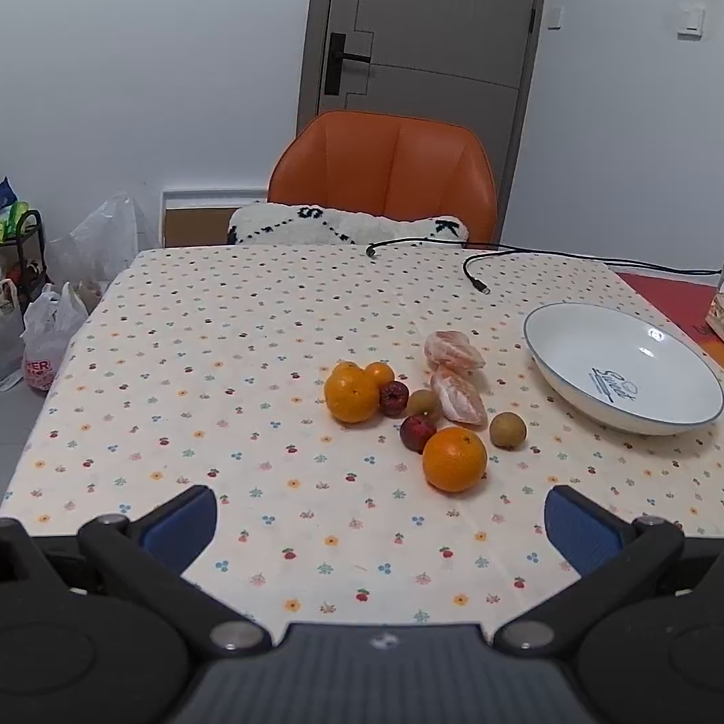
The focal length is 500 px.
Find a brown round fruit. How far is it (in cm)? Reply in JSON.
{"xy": [506, 430], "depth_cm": 34.9}
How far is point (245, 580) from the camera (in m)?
0.241
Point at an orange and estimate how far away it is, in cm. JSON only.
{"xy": [454, 457], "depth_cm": 30.2}
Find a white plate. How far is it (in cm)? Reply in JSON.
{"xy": [621, 369], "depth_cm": 46.8}
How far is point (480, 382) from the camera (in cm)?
42.9
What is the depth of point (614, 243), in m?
1.370
